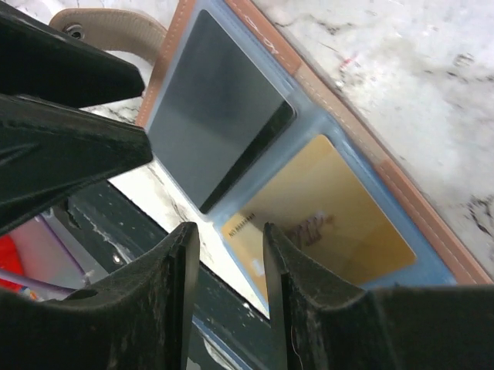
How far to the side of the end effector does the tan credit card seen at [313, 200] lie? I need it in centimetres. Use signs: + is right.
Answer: 3.4
